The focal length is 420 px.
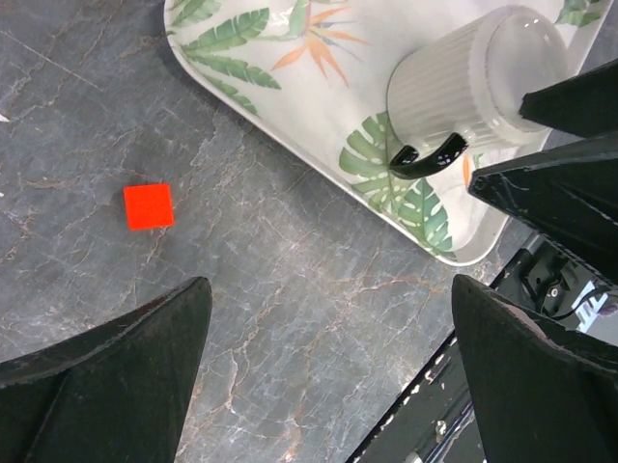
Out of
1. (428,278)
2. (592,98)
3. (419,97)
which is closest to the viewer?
(592,98)

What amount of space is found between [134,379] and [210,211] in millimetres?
196

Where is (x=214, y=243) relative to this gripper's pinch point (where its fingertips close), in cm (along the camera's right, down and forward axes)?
(-7.0, -1.1, 13.6)

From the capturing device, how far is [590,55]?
412 millimetres

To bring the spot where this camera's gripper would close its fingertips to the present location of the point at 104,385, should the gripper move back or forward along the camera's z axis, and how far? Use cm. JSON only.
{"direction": "back", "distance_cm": 6.7}

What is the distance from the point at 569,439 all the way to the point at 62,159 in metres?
0.275

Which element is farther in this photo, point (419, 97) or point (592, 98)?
point (419, 97)

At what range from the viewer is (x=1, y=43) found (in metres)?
0.240

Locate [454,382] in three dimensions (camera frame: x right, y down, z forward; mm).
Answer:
(130, 135, 363)

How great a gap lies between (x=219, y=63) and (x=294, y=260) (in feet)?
0.472

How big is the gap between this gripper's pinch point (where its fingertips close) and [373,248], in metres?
0.185

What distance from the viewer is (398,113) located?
0.310 m

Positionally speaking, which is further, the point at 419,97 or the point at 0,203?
the point at 419,97

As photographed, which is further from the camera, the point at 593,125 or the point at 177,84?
the point at 177,84

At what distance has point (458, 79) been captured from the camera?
248 millimetres

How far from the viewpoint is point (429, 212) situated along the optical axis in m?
0.341

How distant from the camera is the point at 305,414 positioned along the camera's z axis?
1.032ft

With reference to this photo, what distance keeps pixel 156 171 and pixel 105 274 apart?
7.1 centimetres

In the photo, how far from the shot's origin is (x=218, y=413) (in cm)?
29.1

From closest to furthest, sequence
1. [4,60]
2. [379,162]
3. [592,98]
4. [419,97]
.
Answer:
1. [592,98]
2. [4,60]
3. [419,97]
4. [379,162]

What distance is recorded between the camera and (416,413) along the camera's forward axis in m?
0.350

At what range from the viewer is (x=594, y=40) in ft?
1.285

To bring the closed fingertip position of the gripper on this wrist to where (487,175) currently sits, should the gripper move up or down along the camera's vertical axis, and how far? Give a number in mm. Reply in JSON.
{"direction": "up", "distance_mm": 44}

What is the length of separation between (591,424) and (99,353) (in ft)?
0.295

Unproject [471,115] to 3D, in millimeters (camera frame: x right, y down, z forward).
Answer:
(99, -71, 247)

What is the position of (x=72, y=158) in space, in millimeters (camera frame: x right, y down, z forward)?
(-139, -43, 254)

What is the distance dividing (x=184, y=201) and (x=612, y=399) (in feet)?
0.840
